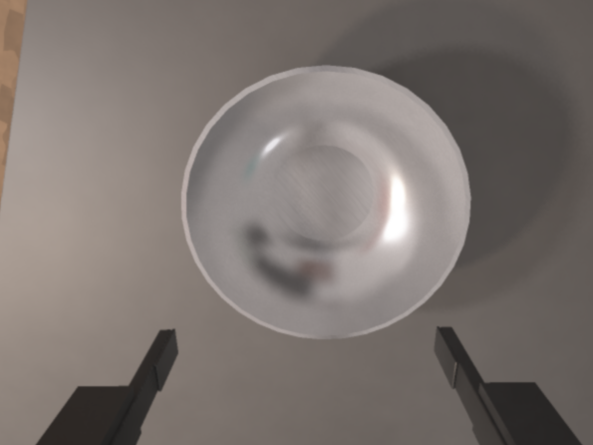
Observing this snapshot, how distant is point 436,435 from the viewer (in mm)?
378

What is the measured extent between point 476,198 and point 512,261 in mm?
62

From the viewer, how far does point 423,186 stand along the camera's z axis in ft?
0.89

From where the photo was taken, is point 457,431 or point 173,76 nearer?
point 173,76

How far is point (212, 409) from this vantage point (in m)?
0.38

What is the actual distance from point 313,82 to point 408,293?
0.15 m

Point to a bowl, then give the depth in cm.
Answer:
(325, 202), 30.0 cm

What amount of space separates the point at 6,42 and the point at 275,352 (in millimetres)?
1285

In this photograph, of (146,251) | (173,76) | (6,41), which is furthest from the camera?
(6,41)

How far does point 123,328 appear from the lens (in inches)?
14.04

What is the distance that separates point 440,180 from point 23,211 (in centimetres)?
31.0

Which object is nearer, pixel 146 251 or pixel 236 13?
pixel 236 13

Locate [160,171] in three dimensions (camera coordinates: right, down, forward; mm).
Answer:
(-99, -38, 304)

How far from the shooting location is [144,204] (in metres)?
0.31

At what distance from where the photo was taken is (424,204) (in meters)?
0.28

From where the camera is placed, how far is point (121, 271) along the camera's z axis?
0.34 metres

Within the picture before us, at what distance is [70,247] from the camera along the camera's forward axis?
1.089 feet

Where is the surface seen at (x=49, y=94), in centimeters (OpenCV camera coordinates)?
(-17.1, -8.9, 29.0)
